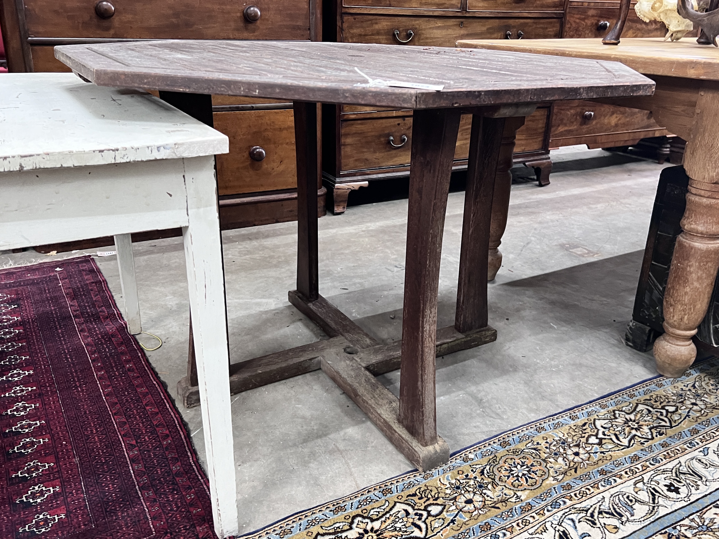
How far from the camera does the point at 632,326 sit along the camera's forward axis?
166 centimetres

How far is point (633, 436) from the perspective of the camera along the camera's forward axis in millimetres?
1286

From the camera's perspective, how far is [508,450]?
1230mm

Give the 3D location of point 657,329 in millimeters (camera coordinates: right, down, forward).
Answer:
(813, 164, 1606)

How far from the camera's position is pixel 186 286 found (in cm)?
195

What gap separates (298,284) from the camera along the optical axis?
6.06 ft

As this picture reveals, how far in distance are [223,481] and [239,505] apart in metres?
0.13

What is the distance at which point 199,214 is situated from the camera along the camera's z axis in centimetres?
83

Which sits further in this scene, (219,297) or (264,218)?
(264,218)

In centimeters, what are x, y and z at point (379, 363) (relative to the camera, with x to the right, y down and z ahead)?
(5, 24, 149)

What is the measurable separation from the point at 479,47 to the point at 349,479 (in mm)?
1319

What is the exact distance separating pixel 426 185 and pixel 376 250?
4.37 ft

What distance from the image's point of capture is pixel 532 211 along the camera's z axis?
9.70 ft

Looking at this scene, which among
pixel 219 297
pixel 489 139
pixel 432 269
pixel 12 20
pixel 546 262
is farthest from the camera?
pixel 546 262

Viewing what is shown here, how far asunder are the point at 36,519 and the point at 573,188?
314 cm

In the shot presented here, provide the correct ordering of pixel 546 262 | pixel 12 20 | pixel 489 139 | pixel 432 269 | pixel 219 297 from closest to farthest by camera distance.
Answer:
pixel 219 297, pixel 432 269, pixel 489 139, pixel 12 20, pixel 546 262

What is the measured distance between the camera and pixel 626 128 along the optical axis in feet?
11.5

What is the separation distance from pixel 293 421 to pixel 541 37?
8.37 feet

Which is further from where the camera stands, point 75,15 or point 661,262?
point 75,15

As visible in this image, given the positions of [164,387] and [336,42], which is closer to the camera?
[164,387]

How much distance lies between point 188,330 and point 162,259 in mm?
601

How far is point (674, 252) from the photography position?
4.74 feet

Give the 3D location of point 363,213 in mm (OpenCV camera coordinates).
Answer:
(17, -271, 2850)
